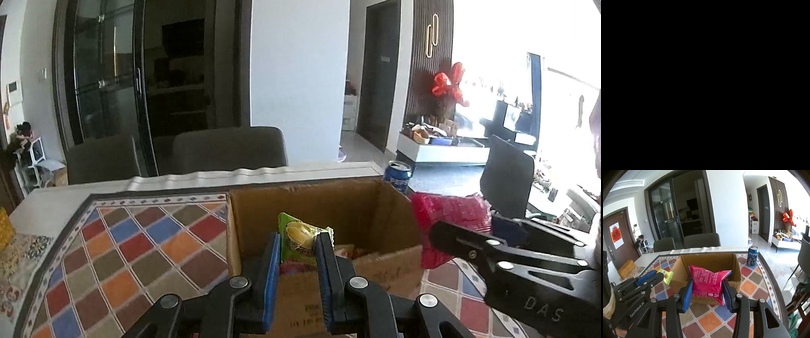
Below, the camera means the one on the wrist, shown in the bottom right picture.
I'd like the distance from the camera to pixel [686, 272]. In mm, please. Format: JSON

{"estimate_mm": 390}

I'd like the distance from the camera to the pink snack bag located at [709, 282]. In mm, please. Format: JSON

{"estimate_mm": 101}

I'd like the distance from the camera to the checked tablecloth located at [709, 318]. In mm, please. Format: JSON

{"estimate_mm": 231}

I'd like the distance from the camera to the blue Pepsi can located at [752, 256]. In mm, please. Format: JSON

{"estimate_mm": 386}

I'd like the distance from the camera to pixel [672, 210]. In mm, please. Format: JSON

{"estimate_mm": 1341}

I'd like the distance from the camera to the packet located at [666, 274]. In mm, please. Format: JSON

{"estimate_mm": 157}

